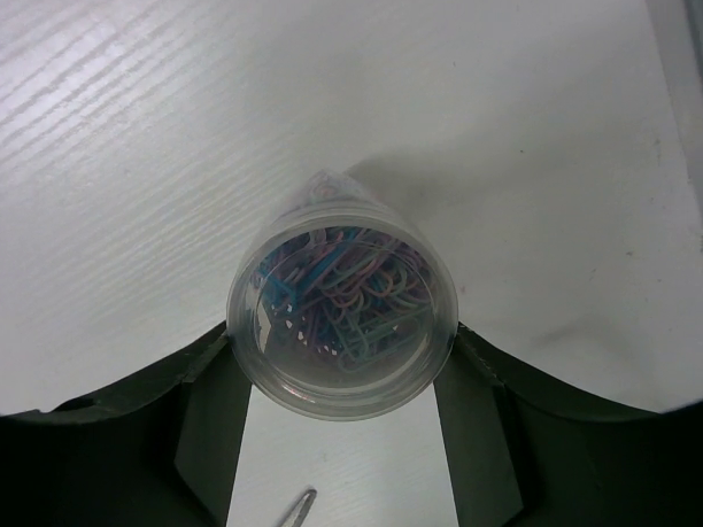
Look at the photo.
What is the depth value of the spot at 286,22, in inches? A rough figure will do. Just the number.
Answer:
6
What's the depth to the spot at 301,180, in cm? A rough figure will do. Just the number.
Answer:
18
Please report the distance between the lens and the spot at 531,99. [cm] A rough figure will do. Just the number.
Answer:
17
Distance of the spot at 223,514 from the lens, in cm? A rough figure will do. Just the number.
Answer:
11
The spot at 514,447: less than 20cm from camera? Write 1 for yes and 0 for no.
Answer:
1
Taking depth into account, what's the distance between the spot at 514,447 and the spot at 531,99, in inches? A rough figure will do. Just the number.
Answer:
6
